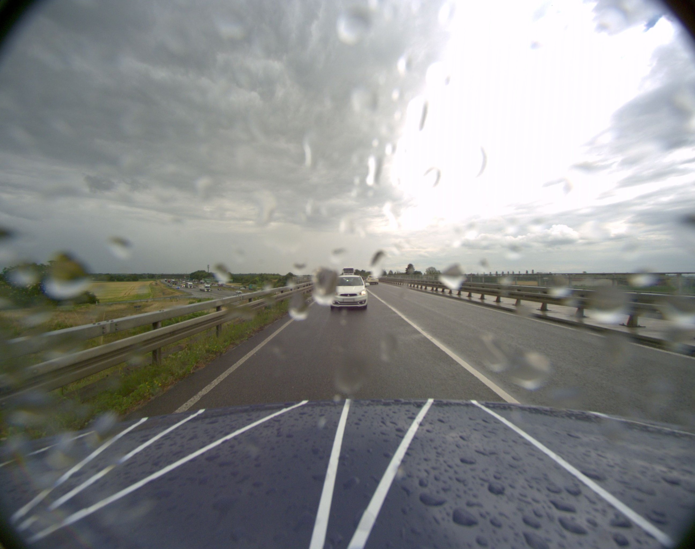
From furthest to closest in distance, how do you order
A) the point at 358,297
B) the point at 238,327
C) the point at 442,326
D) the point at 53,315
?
the point at 53,315, the point at 358,297, the point at 238,327, the point at 442,326

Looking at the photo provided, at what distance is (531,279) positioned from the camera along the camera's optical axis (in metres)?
13.5

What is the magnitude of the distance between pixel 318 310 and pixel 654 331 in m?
10.3

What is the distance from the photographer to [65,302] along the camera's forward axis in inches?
2847

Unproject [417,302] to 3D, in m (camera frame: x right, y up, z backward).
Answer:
(3.78, -1.41, -13.50)

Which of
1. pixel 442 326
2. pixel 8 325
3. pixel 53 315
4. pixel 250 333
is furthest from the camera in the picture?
pixel 53 315

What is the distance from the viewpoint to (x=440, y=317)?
905cm

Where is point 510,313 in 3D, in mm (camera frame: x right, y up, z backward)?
(6069, -1356, -9167)

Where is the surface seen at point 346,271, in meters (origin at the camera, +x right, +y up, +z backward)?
(-0.51, 1.39, -56.32)

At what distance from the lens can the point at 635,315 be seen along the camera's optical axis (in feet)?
18.7

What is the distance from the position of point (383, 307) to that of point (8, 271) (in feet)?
347

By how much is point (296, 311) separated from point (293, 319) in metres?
1.93

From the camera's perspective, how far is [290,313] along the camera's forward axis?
10468 mm

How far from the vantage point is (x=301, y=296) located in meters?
16.7

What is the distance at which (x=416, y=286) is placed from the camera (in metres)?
27.6

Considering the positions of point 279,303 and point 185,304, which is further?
point 185,304

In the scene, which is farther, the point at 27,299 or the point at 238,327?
the point at 27,299

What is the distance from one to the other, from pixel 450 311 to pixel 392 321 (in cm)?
321

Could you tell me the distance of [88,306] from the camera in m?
65.6

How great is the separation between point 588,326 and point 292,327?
27.7ft

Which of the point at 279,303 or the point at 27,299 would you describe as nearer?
the point at 279,303

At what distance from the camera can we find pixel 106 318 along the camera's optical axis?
54016mm

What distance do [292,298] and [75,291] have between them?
326 ft
